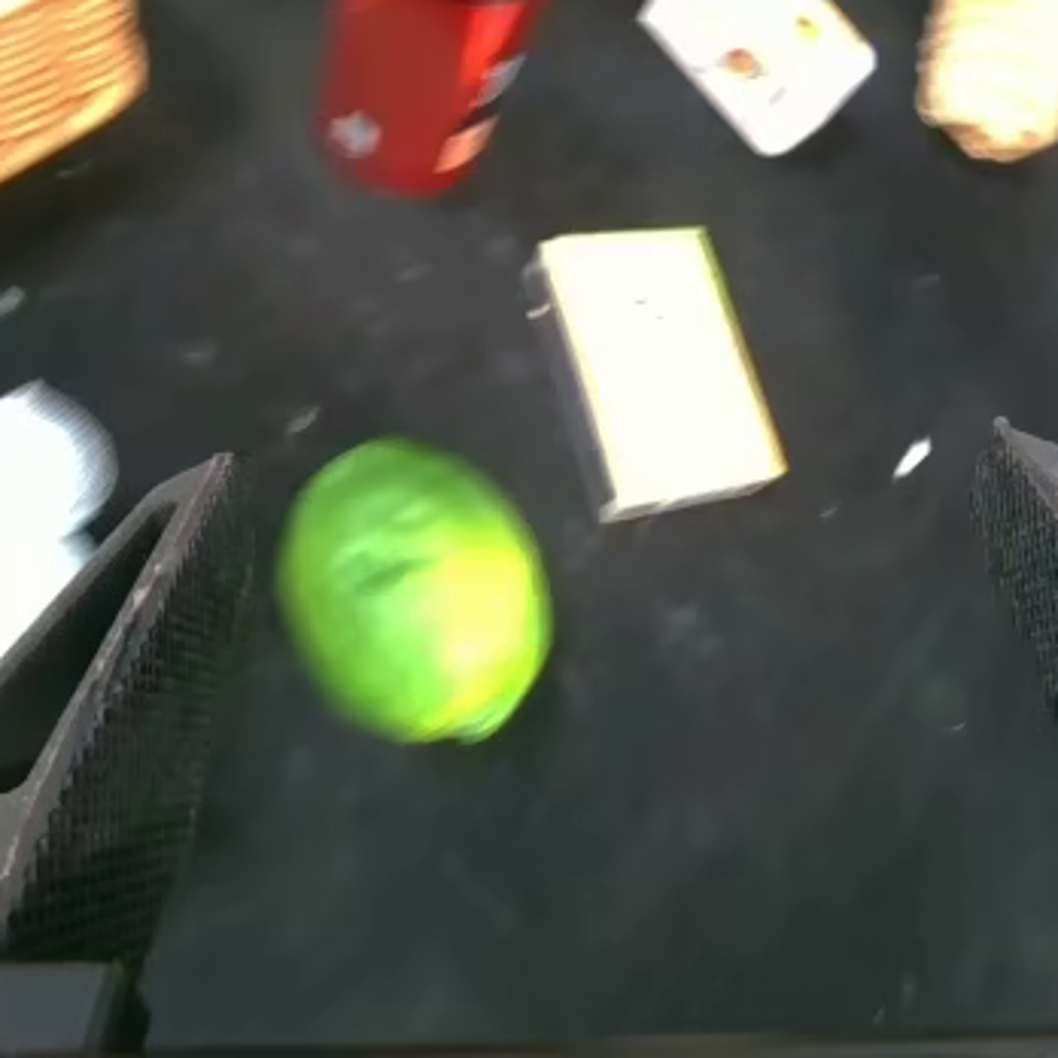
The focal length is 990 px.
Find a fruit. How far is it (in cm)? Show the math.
Position in the image: (411, 597)
Edge pixels: (414, 442), (414, 743)
Size in the image = 743 - 442 = 301 px
Physical size ≈ 7.8 cm
Depth = focal length × physical size / size in the image = 990 × 7.8 / 301 = 25.7 cm
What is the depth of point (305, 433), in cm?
30.2
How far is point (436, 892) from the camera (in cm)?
27.3
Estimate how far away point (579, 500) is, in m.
0.327
